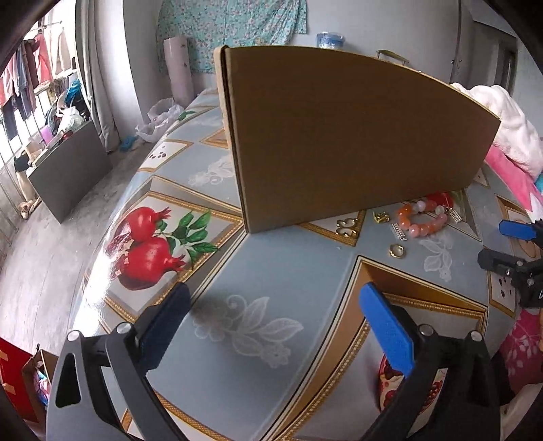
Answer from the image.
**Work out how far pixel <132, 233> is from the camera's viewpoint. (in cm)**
14.5 cm

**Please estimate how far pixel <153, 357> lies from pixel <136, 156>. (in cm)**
149.1 cm

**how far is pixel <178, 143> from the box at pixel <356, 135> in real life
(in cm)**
22.8 cm

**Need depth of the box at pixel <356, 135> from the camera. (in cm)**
9.7 cm

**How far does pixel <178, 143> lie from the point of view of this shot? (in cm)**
23.9 cm

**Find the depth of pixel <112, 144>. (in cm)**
121.2 cm

